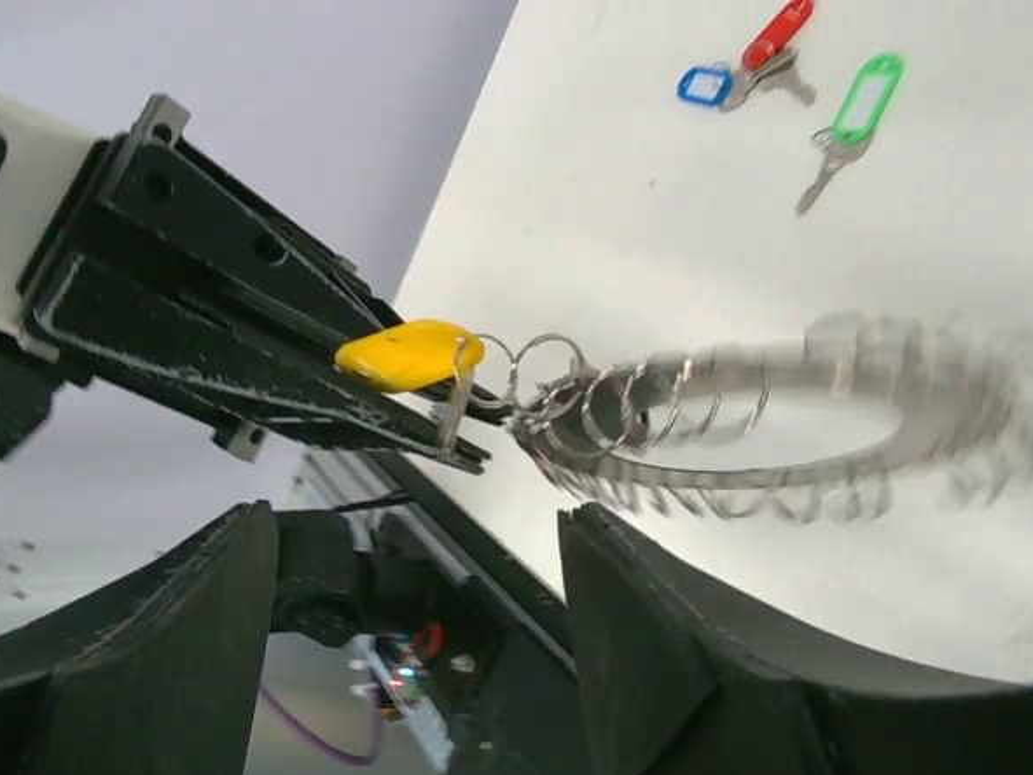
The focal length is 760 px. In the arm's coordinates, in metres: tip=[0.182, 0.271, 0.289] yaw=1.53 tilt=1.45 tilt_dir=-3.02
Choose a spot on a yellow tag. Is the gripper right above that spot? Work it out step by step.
Yellow tag: pixel (408, 354)
Where the gripper would land: (983, 665)
Error right in the picture: about -0.024 m
Error up in the picture: about 0.056 m
Picture right, in the arm's axes = (cos(yaw), sin(yaw)) = (cos(1.53), sin(1.53)) = (0.041, 0.999)
Picture up, in the arm's axes = (-sin(yaw), cos(yaw)) = (-0.999, 0.041)
Move = error right * picture right + error up * picture up = -0.024 * (0.041, 0.999) + 0.056 * (-0.999, 0.041) = (-0.057, -0.022) m
New position = tip + move = (0.182, 0.271) + (-0.057, -0.022) = (0.125, 0.249) m
Distance to move = sqrt((-0.057)^2 + (-0.022)^2) = 0.061 m
Lined up (within 0.02 m)? 0.061 >= 0.02, so no
